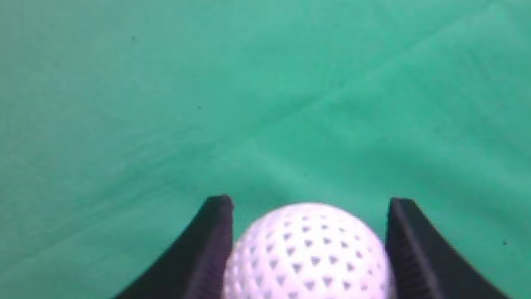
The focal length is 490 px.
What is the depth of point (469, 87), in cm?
22.6
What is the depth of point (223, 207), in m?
0.11
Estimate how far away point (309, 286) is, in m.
0.09
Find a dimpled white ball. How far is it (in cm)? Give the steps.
Pixel: (308, 285)
Edges: (224, 284), (391, 284)
Size in pixels = 391 - 224 = 167 px
True size ≈ 3.4 cm
Distance = focal length · true size / size in pixels = 490 · 3.4 / 167 = 10.0 cm
